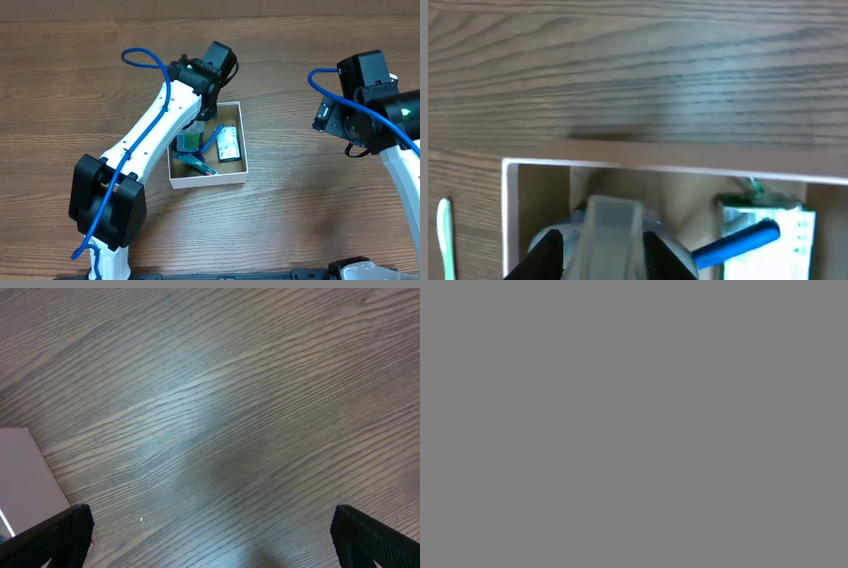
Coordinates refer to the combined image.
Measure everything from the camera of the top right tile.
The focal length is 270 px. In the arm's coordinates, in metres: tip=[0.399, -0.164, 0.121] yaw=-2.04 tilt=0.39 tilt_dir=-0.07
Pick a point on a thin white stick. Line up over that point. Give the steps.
Thin white stick: pixel (444, 244)
Going straight down, the gripper lands at: (627, 174)
Gap right in the image ≈ -0.175 m
Gap up in the image ≈ -0.077 m
Image right, in the arm's axes = (cos(yaw), sin(yaw)) = (cos(-2.04), sin(-2.04)) = (-0.452, -0.892)
Image up, in the arm's axes = (-sin(yaw), cos(yaw)) = (0.892, -0.452)
Move = gap right · image right + gap up · image up = -0.175 · (-0.452, -0.892) + (-0.077) · (0.892, -0.452) = (0.010, 0.191) m
Target = tip + move = (0.399, -0.164) + (0.010, 0.191) = (0.409, 0.027) m
Distance to move = √(0.010² + 0.191²) = 0.191 m
Lined up already (within 0.02 m)? 0.191 ≥ 0.02, so no
